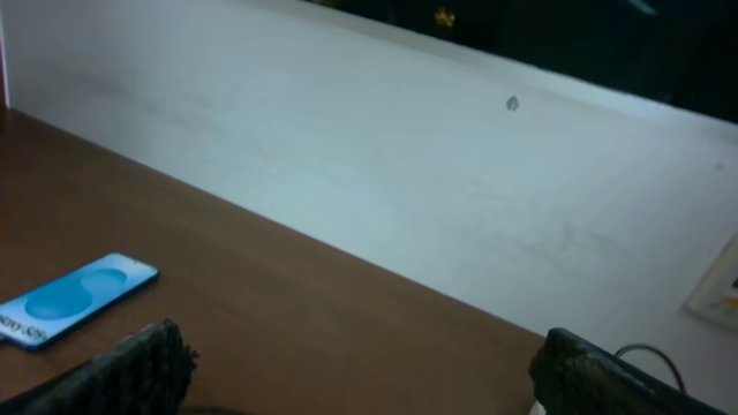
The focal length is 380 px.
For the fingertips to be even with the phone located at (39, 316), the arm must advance 0.218 meters.
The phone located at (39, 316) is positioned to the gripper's left.
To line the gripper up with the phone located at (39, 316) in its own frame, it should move 0.328 meters to the left and 0.183 meters down.
